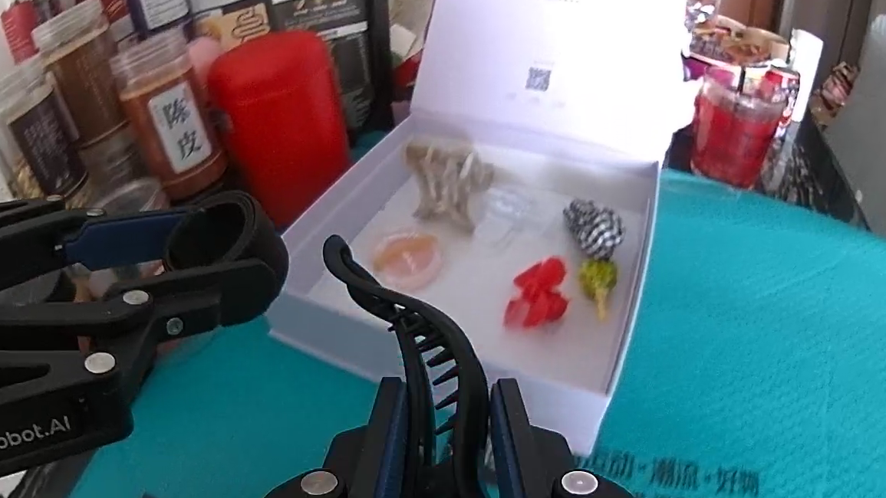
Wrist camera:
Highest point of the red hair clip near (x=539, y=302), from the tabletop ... 0.04 meters
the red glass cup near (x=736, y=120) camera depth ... 0.35 meters
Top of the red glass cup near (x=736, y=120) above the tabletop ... 0.10 meters
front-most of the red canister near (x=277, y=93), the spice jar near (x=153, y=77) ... the spice jar
